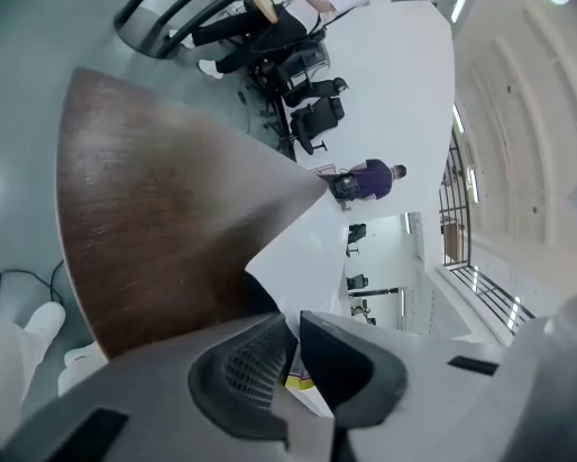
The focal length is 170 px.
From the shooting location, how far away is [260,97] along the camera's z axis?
2.043 m

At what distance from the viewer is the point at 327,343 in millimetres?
76

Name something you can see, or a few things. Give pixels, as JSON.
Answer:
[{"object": "white page", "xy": [298, 244]}]

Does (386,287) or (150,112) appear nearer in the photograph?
(150,112)

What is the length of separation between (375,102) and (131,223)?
10.211ft

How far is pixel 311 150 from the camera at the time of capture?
2197 millimetres

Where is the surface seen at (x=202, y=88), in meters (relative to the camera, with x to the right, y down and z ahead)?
(-0.734, -1.217, 1.100)

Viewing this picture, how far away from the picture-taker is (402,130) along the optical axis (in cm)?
203.6

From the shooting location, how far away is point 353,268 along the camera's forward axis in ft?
16.340

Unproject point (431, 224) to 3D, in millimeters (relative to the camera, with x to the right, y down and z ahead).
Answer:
(3366, -157, 3295)

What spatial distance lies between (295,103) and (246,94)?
71.1cm

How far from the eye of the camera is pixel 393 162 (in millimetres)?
2202

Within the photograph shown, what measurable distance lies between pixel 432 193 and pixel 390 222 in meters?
2.368

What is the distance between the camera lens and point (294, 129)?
6.832ft

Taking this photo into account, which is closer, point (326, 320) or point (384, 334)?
point (384, 334)

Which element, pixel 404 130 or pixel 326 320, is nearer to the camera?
pixel 326 320

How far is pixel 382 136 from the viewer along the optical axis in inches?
85.03

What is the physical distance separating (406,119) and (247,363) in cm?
313.5
